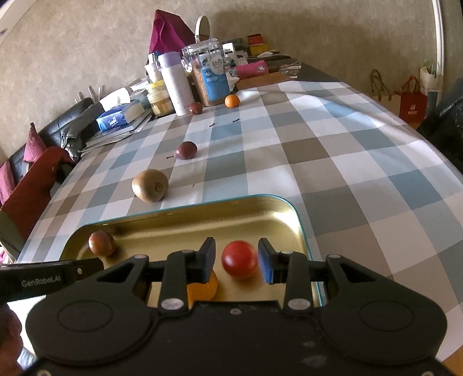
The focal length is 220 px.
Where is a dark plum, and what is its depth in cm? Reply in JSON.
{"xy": [185, 150], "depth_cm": 36.9}
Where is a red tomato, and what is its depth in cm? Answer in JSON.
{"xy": [240, 260], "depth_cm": 16.3}
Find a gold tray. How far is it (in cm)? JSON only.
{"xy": [299, 229], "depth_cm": 20.2}
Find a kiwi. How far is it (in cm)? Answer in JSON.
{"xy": [150, 186], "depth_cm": 28.6}
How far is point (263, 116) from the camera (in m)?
0.460
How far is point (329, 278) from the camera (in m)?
0.075
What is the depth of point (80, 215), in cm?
34.3
